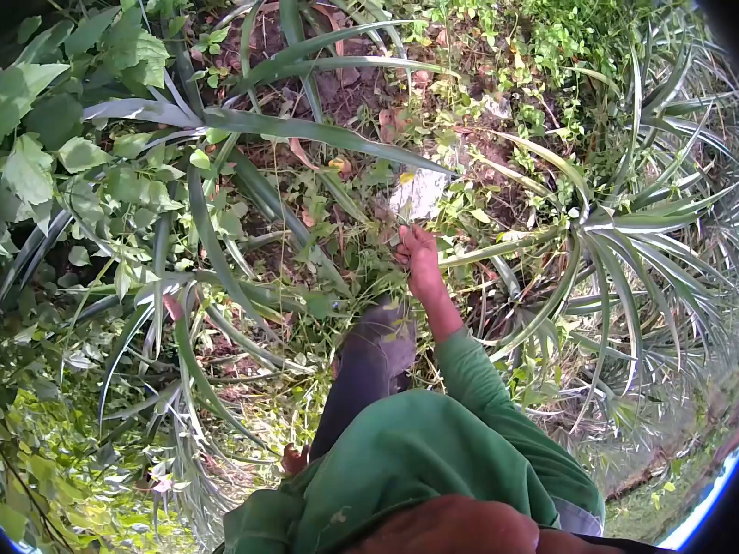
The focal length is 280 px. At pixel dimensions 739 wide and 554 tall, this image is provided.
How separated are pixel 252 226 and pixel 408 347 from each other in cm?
56.3

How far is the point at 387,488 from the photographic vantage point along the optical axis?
0.198 m

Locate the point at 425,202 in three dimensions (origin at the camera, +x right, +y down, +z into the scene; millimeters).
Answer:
(144, -186, 691)

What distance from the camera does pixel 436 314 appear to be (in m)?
0.459

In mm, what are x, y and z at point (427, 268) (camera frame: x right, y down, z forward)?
(95, -14, 455)

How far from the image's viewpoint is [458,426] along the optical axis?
0.759ft

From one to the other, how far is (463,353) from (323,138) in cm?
37.1

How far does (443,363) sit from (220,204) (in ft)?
1.711

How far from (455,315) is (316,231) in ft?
1.169

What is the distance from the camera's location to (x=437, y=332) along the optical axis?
46.0 centimetres

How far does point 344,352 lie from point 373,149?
43.0 centimetres

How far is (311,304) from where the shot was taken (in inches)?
20.86

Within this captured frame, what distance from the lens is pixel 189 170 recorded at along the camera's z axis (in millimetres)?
490

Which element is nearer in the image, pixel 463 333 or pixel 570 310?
pixel 463 333

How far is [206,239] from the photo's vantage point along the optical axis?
44.4cm

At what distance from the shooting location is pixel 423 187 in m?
0.666

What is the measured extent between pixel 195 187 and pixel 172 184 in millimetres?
118

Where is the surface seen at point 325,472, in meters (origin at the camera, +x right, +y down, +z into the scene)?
(-0.034, 0.170, 0.201)

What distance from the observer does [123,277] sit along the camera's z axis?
1.231ft
